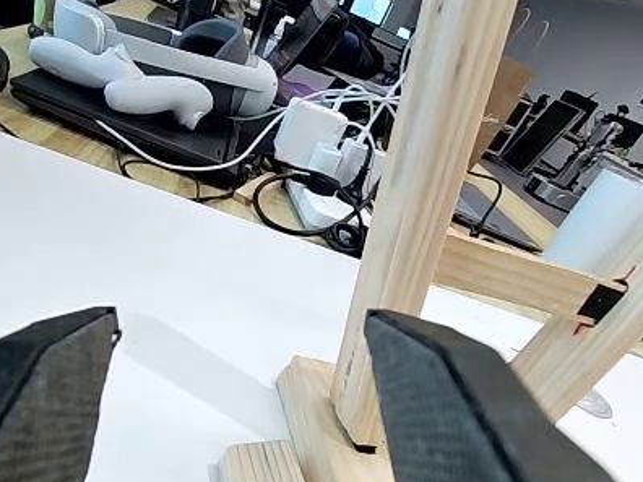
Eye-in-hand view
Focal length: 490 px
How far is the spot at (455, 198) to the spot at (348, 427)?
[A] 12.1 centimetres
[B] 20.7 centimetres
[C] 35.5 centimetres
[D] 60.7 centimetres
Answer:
A
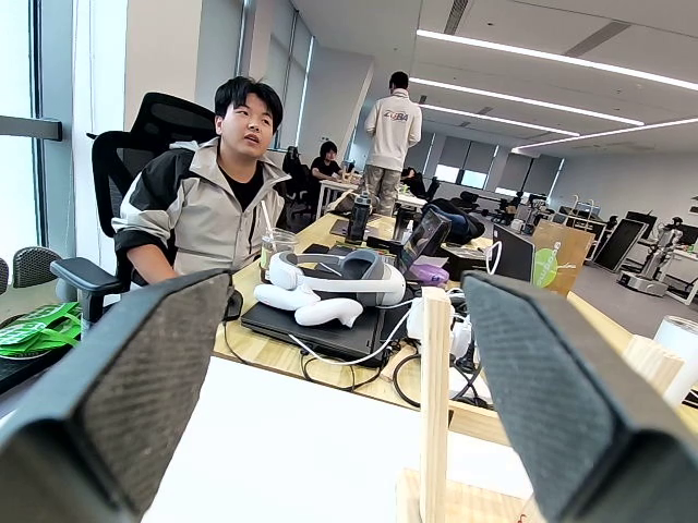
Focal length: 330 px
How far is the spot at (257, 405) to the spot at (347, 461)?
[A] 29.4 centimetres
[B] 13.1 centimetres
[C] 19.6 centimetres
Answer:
B
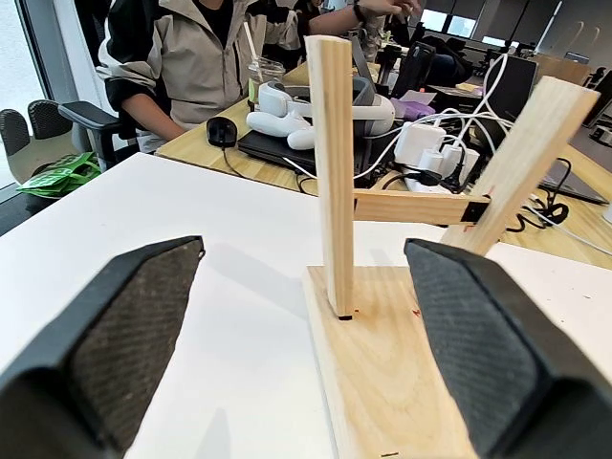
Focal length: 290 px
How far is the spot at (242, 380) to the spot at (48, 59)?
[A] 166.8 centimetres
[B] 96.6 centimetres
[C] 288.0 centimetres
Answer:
A
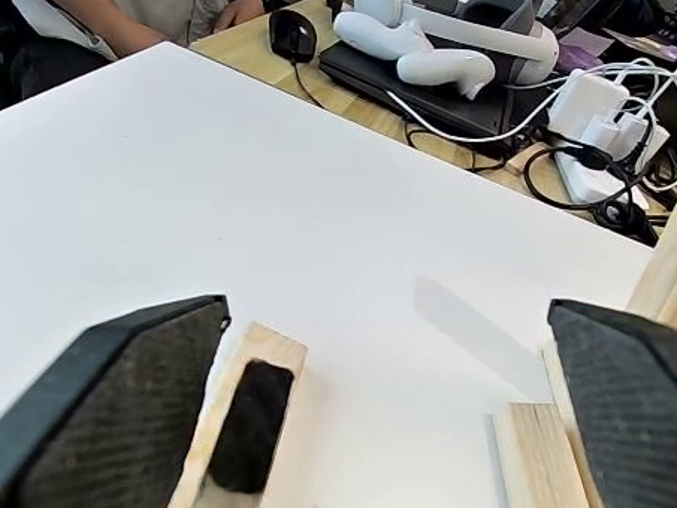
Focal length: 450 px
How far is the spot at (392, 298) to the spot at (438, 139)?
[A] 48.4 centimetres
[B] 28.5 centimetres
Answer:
B
